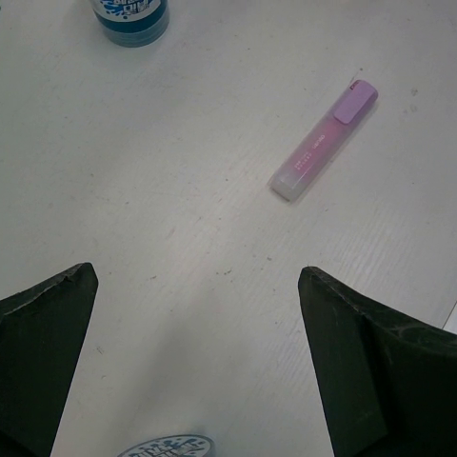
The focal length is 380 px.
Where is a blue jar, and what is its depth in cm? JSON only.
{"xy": [132, 23], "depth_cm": 30.3}
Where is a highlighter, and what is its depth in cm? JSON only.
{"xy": [304, 166], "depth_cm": 29.3}
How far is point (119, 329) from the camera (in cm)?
28.0
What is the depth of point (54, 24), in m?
0.339
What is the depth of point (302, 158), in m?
0.294
